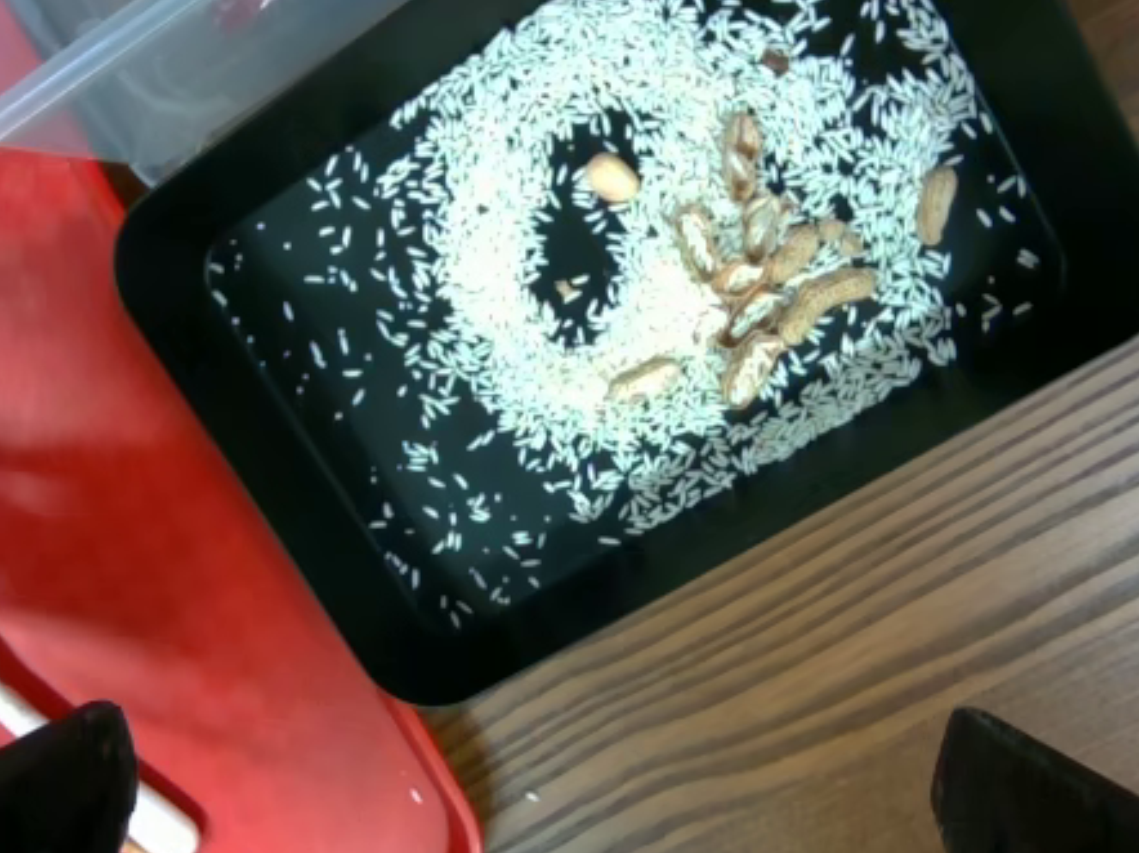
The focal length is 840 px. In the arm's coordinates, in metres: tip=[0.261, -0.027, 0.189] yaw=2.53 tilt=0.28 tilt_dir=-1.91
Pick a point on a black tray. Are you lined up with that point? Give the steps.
Black tray: pixel (1104, 222)
Where the gripper would land: (580, 452)
Error right in the image ≈ 0.154 m
Error up in the image ≈ 0.075 m
Image right, in the arm's axes = (cos(yaw), sin(yaw)) = (cos(2.53), sin(2.53)) = (-0.819, 0.574)
Image up, in the arm's axes = (-sin(yaw), cos(yaw)) = (-0.574, -0.819)
Move = error right * image right + error up * image up = 0.154 * (-0.819, 0.574) + 0.075 * (-0.574, -0.819) = (-0.169, 0.027) m
Target = tip + move = (0.261, -0.027) + (-0.169, 0.027) = (0.092, 0.000) m
Distance to move = sqrt((-0.169)^2 + 0.027^2) = 0.171 m
Lined up (within 0.02 m)? 0.171 >= 0.02, so no
